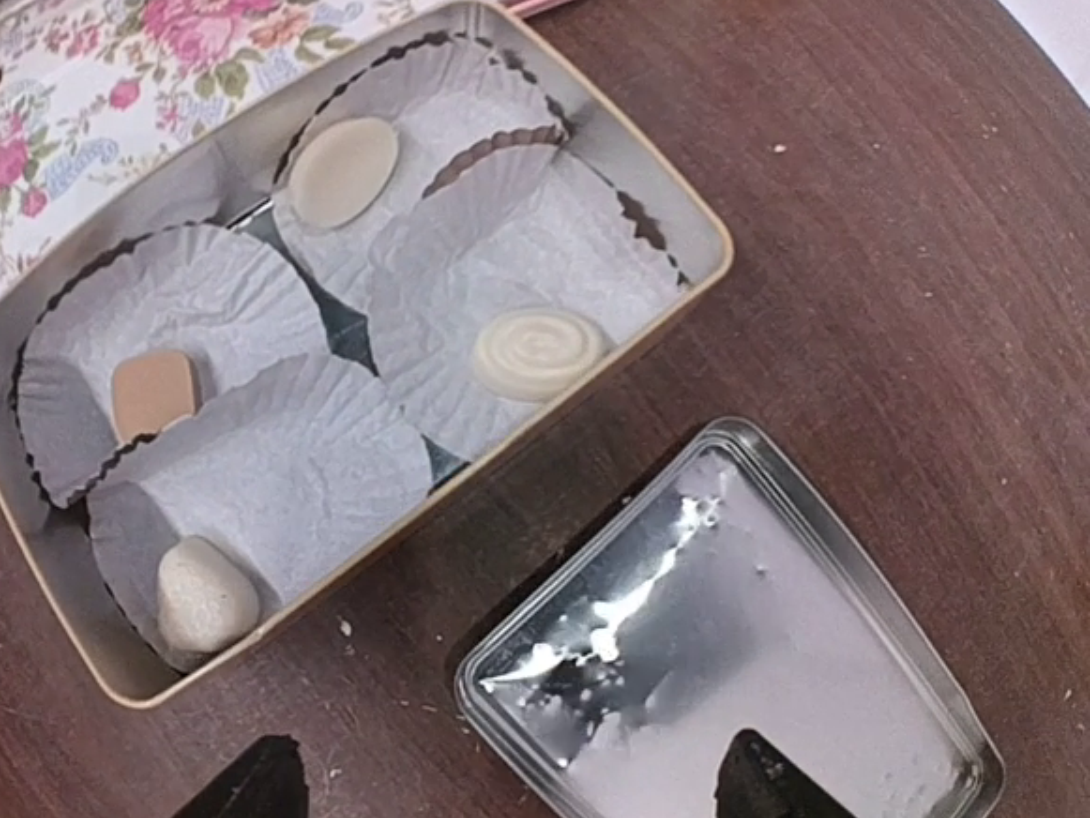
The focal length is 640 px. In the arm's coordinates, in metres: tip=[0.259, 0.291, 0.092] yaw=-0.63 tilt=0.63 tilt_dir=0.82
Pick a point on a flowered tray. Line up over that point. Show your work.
Flowered tray: at (121, 74)
Going straight down, the gripper lands at: (485, 688)
Offset right in the image: about -0.143 m
Offset up in the image: about 0.216 m
Image right, in the arm's axes = (cos(yaw), sin(yaw)) = (cos(-0.63), sin(-0.63)) = (0.808, -0.589)
Image up, in the arm's axes = (-sin(yaw), cos(yaw)) = (0.589, 0.808)
Move = offset right * image right + offset up * image up = -0.143 * (0.808, -0.589) + 0.216 * (0.589, 0.808) = (0.012, 0.259) m
Target = tip + move = (0.259, 0.291) + (0.012, 0.259) = (0.271, 0.550) m
Length of the move = sqrt(0.012^2 + 0.259^2) = 0.259 m
Lined up before moving (within 0.02 m)? 0.259 >= 0.02, so no
